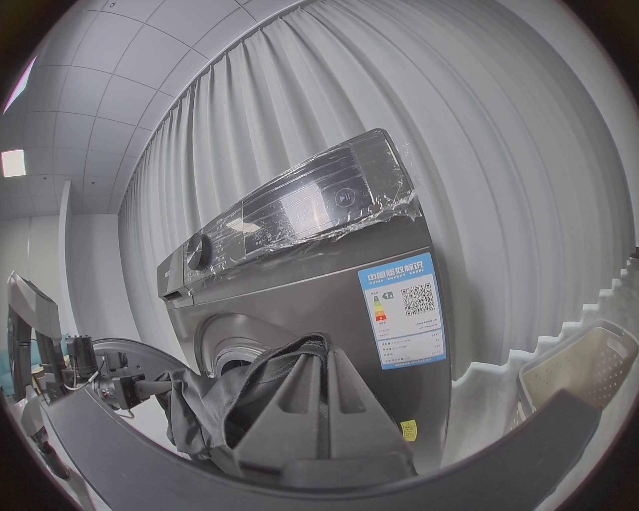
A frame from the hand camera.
Query: How far does the camera sit from pixel x=382, y=369? Give it in cm. Digits only.
Result: 15.7
Query: When you look at this picture and think about how far things are from the camera, which would you say is nearer, pixel x=310, y=234 or pixel x=285, y=149?
Result: pixel x=310, y=234
Query: what's the real distance pixel x=260, y=205 to pixel x=203, y=177
Give it in cm. Digits only.
Result: 116.3
Query: Measure the straight-line distance from pixel x=265, y=325 to pixel x=382, y=369. Give it in cm. Digits only.
Result: 15.3
Query: Let me check the distance from pixel x=310, y=234 to pixel x=326, y=128. Give it in cm. Digits only.
Result: 78.8
Query: Where along the depth axis is pixel x=260, y=205, counting from the camera? Give it in cm. Digits only.
Result: 19.4
Query: how about pixel x=265, y=325, is it farther than 30 cm from the camera
Result: no
